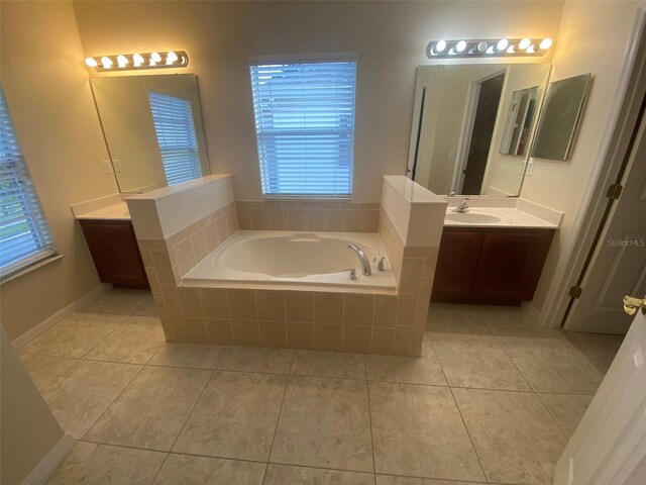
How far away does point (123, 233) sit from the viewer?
7.33 feet

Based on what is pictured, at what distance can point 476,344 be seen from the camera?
6.08 feet

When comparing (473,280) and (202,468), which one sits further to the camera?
(473,280)

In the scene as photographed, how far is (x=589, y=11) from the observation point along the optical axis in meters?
1.67

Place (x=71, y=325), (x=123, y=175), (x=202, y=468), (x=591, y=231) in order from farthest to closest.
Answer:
(x=123, y=175) > (x=71, y=325) > (x=591, y=231) > (x=202, y=468)

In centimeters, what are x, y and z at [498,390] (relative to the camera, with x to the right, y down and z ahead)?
(100, 84, 151)

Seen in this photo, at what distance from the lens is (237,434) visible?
1290mm

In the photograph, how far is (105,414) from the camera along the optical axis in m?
1.39

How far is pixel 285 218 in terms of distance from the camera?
258cm

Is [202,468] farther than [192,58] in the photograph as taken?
No

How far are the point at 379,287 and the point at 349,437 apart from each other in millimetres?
788

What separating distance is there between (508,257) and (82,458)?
2.76 metres

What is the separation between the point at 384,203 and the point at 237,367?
5.50ft

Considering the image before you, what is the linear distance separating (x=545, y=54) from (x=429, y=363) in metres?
2.43

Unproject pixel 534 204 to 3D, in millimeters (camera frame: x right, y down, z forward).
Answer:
(1681, -301, 2105)

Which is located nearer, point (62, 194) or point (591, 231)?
point (591, 231)

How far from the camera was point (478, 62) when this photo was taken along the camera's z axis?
2051 mm

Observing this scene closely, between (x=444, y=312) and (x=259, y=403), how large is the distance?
1561mm

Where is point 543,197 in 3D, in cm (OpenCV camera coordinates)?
(170, -35, 204)

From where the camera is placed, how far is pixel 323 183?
2469 mm

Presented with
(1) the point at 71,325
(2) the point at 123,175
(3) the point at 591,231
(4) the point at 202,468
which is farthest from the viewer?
(2) the point at 123,175

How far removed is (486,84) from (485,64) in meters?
0.14

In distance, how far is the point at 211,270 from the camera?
6.09ft
